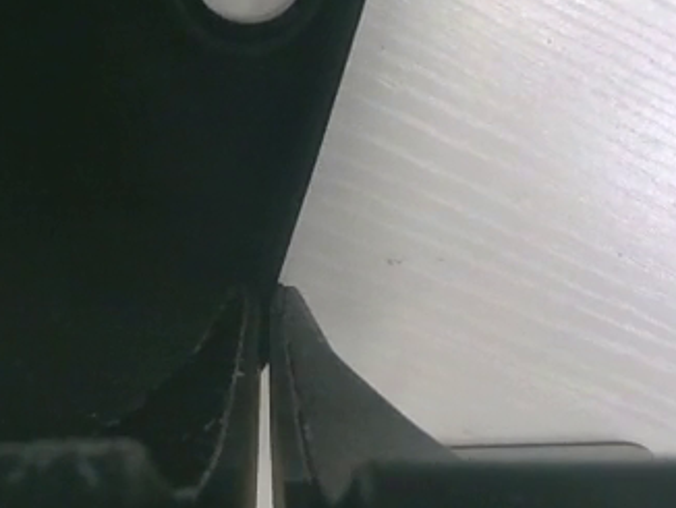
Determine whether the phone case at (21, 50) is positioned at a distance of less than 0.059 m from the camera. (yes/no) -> No.
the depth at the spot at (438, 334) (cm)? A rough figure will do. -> ~17 cm.
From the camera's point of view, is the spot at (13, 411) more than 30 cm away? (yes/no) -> No.
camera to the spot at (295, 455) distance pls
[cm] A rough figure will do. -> ~8 cm.
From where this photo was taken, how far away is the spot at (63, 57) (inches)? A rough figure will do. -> ~5 in.
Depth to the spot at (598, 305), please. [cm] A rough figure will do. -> ~17 cm.
